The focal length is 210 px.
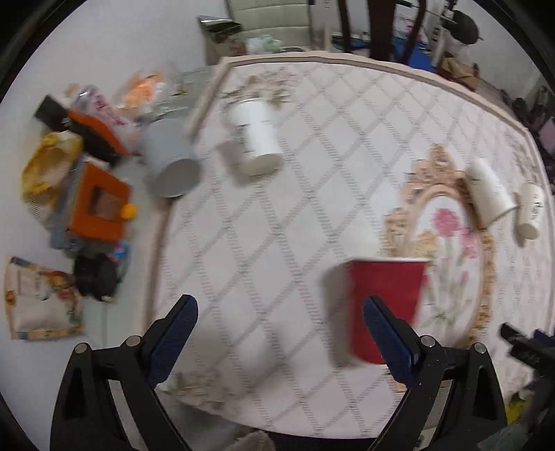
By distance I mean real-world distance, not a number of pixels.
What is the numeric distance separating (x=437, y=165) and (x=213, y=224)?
340 millimetres

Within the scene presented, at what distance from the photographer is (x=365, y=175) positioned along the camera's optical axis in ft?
0.849

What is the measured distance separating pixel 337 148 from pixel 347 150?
1.4cm

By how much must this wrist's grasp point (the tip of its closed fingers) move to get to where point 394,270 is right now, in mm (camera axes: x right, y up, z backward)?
(100, 4, -32)

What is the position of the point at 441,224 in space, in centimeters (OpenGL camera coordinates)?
(21.9, 1.5, -22.8)

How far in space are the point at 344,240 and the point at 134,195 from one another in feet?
1.191

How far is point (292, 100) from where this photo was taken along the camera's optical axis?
30.6 centimetres

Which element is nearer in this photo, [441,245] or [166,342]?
[166,342]

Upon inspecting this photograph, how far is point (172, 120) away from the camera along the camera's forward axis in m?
0.259

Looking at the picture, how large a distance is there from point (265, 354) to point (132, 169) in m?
0.408

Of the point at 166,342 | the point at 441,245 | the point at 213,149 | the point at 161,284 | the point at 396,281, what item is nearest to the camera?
the point at 166,342

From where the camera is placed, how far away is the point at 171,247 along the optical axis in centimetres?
28.0

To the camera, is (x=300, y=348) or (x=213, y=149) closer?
(x=300, y=348)

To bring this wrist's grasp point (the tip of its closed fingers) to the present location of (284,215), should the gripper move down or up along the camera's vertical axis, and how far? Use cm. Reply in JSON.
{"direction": "up", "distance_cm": 5.8}

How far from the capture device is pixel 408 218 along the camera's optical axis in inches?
9.35

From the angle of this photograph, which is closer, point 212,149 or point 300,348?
point 300,348

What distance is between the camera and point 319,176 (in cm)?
26.8

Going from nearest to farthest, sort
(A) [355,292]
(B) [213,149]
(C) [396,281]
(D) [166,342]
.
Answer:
(D) [166,342] → (C) [396,281] → (A) [355,292] → (B) [213,149]

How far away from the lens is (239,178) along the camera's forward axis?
286 mm

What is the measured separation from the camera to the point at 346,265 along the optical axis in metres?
0.238

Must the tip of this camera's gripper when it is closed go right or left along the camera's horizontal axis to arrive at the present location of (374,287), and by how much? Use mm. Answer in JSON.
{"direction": "right", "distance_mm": 85}

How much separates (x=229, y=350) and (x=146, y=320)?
0.472ft

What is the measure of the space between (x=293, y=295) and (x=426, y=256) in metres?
0.176

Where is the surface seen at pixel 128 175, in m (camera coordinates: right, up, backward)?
(-0.302, 0.121, -0.339)

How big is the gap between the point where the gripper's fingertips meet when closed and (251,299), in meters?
0.128

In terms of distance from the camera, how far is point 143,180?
32.7cm

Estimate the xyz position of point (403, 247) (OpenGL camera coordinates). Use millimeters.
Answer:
(154, -15, -231)
